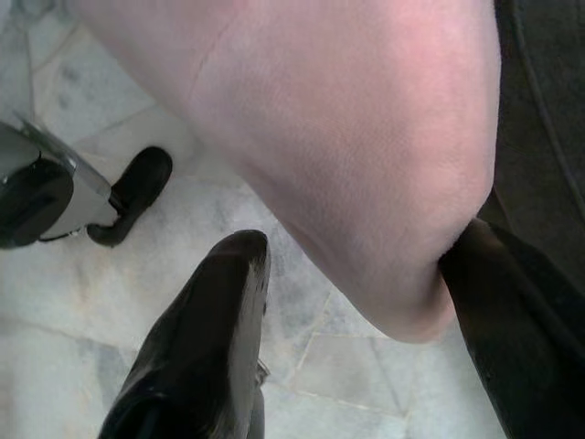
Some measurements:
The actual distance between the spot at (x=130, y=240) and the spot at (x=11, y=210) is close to 0.349 m.
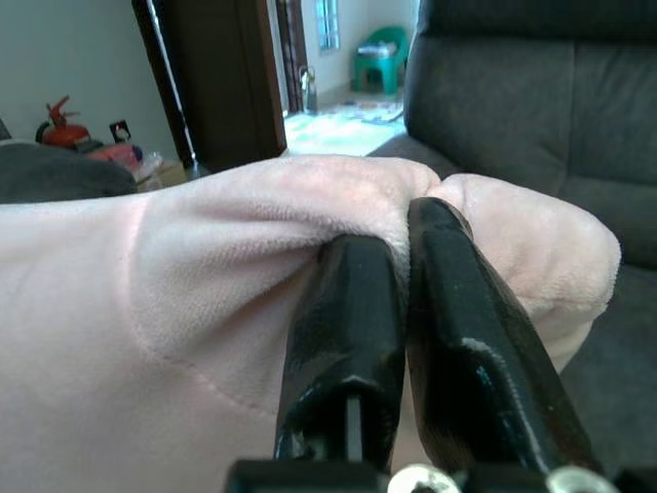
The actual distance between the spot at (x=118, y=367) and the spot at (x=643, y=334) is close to 0.579 m.
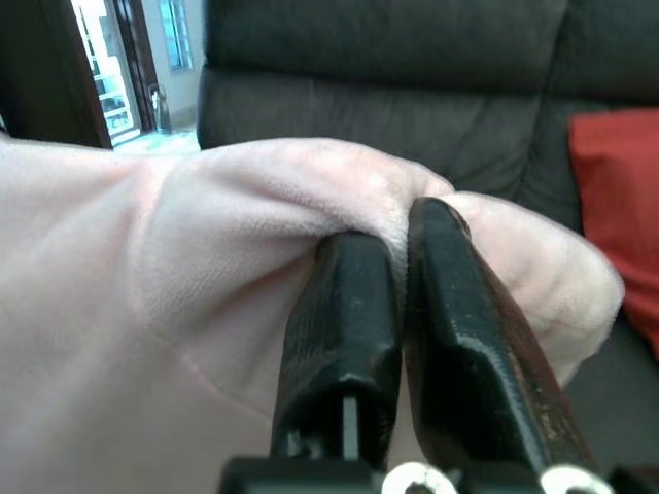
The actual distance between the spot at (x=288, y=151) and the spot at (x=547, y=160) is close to 0.799 m.
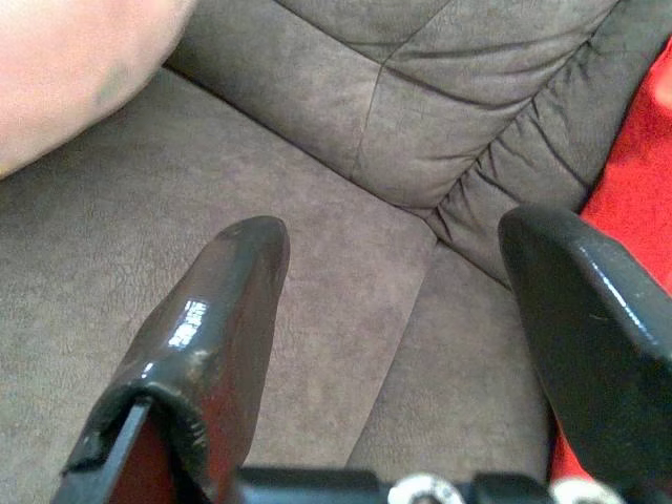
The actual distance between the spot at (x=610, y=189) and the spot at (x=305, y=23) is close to 0.331 m.
